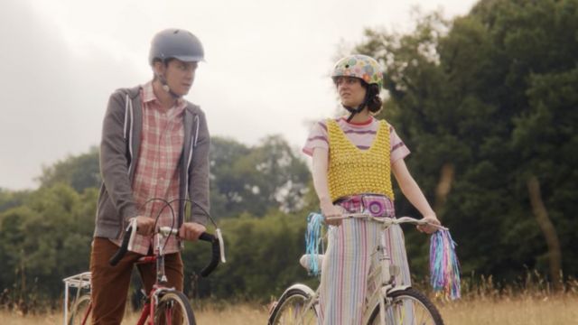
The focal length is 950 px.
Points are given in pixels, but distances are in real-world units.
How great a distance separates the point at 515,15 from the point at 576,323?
26.3m

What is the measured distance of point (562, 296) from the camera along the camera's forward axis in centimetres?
1155

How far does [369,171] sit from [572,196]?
2659 cm

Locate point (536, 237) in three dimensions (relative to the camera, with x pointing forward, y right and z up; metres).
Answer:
(31.22, 8.15, -2.49)

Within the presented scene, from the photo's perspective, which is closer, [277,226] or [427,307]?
[427,307]

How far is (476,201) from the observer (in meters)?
31.5

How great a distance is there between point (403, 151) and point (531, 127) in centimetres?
2675

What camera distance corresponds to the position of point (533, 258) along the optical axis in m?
31.7

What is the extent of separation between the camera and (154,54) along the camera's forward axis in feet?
16.0

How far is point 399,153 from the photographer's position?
5262mm

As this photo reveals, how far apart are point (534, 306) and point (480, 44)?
83.0ft

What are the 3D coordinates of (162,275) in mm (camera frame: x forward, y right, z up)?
(4605, -617, -551)

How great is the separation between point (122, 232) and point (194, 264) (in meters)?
44.5

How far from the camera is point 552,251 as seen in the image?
1170 inches

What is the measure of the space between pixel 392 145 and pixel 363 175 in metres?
0.34

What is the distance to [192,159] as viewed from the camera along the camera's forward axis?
4.95m

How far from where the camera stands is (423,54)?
35.6 m

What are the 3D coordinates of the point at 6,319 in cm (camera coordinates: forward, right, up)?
(1078, -321, -178)

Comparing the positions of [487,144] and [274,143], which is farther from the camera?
[274,143]

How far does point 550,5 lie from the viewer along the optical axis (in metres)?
32.4

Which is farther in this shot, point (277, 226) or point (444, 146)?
point (277, 226)

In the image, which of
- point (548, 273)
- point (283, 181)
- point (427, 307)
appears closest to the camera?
point (427, 307)

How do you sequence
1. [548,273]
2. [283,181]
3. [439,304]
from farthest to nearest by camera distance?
[283,181] → [548,273] → [439,304]
